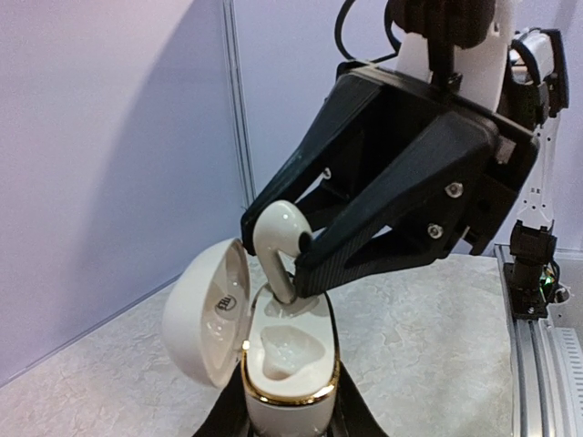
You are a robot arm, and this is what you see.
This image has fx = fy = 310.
point (263, 349) depth from viewpoint: 7.1 cm
Euclidean distance point (263, 349) to point (79, 15): 72.2 cm
point (443, 400) depth: 30.6 cm
deeper of point (301, 147) and point (322, 217): point (322, 217)
point (363, 22) distance from viewpoint: 66.9 cm
point (213, 269) depth: 8.0 cm
point (79, 15) distance to camera: 44.8 cm
